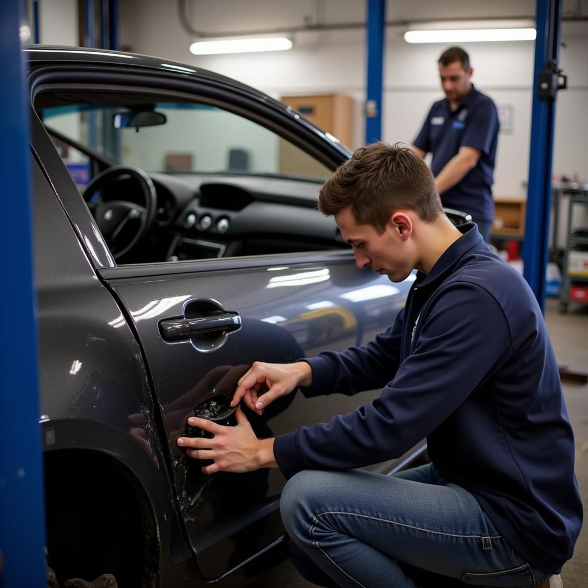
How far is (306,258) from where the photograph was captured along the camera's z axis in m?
2.02

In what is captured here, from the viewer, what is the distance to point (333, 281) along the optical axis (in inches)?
79.0

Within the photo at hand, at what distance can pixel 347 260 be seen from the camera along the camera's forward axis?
2.14m

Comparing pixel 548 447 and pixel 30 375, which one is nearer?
pixel 30 375

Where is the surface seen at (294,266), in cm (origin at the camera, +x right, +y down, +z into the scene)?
(0, -8, 192)

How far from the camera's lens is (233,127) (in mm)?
10906

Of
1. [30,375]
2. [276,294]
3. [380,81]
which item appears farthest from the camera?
[380,81]

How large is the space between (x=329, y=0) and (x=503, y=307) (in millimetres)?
9740

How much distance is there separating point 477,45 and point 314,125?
817cm

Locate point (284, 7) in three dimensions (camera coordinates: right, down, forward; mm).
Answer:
(-141, -4275, 10422)

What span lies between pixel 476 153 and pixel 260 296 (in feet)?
8.74

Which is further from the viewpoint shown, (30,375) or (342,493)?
(342,493)

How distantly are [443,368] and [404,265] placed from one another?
27 centimetres

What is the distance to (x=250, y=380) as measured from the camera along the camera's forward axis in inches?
61.3

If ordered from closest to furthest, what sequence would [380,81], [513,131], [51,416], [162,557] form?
1. [51,416]
2. [162,557]
3. [380,81]
4. [513,131]

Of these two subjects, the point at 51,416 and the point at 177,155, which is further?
the point at 177,155

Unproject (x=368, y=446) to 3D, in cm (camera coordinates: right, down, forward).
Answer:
(15, 31, 141)

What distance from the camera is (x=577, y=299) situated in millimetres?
7051

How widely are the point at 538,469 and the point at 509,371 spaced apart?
0.71ft

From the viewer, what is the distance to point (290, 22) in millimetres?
10406

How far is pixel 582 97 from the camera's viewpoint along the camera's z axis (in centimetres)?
901

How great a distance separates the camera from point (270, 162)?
1071 cm

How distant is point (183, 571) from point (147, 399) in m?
0.38
